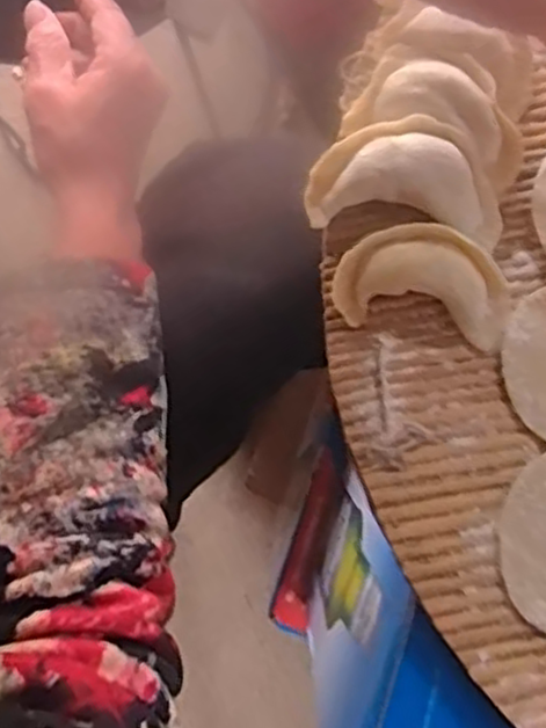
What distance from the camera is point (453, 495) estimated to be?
10.79 inches

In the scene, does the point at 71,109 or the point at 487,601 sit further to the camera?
the point at 71,109

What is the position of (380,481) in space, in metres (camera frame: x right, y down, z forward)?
(0.034, 0.034, 0.275)

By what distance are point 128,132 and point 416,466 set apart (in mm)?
233

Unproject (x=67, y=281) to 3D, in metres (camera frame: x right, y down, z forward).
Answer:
(-0.097, -0.041, 0.376)

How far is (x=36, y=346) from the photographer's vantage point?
0.365 meters

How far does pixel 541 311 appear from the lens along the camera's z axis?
0.882 feet

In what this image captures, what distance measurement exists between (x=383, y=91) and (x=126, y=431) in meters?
0.197

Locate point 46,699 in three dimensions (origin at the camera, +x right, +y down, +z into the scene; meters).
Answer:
(-0.082, 0.114, 0.314)

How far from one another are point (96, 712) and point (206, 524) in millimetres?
648

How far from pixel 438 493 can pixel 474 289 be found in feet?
0.217

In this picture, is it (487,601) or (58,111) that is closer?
(487,601)

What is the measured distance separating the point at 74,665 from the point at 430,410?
0.177 m

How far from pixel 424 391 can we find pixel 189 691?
2.601ft

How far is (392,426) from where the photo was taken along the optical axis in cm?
27.3

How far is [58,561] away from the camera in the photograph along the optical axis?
35.3 centimetres

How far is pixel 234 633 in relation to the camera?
0.969 m

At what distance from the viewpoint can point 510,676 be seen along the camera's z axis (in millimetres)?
275

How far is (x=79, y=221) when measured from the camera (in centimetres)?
39.5

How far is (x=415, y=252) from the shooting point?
259 millimetres
